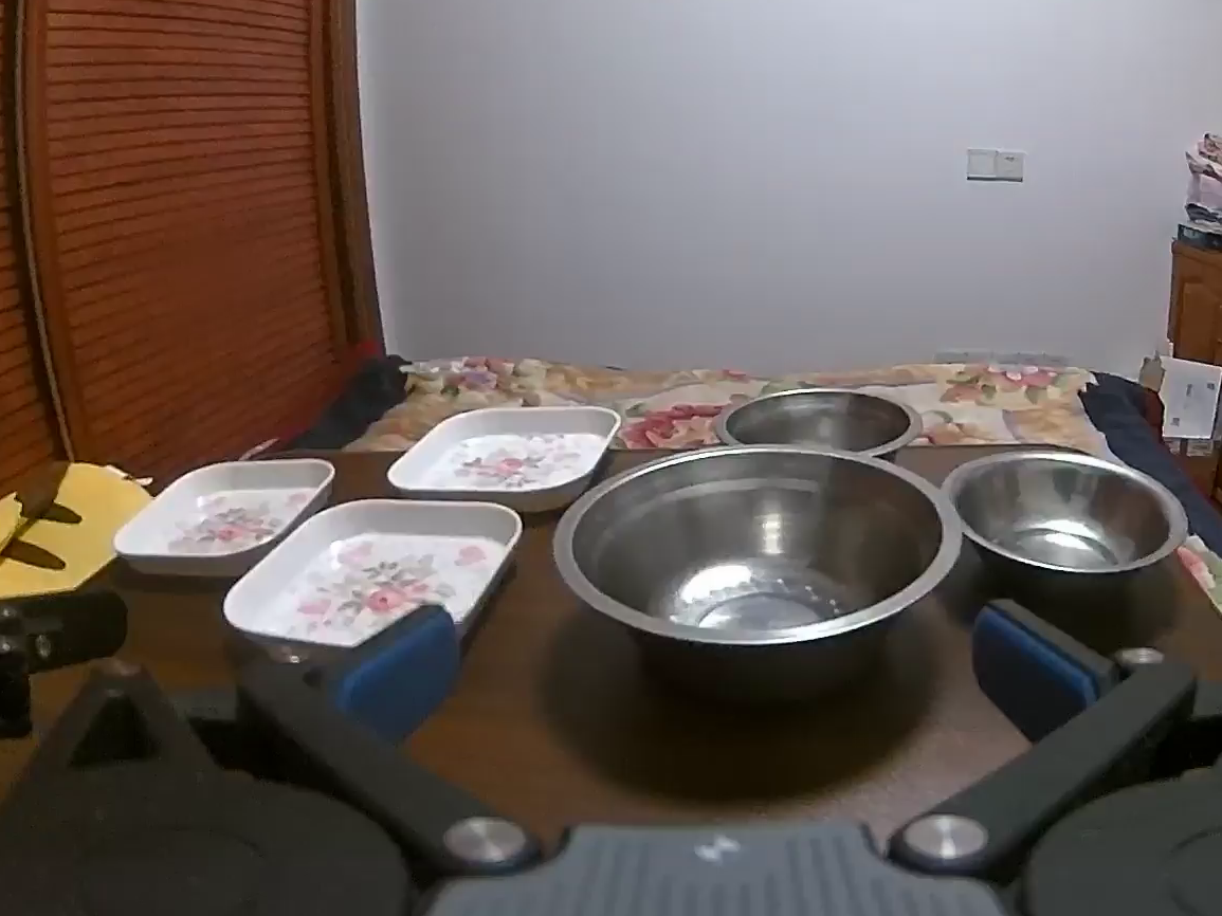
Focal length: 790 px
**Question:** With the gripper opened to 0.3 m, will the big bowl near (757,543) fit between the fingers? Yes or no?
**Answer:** yes

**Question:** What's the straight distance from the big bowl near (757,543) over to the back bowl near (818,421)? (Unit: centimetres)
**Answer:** 14.8 cm

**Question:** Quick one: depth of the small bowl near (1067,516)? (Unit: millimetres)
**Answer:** 403 mm

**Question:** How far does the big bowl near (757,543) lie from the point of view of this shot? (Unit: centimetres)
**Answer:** 38.9 cm

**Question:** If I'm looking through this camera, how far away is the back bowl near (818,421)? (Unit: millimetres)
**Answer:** 515 mm

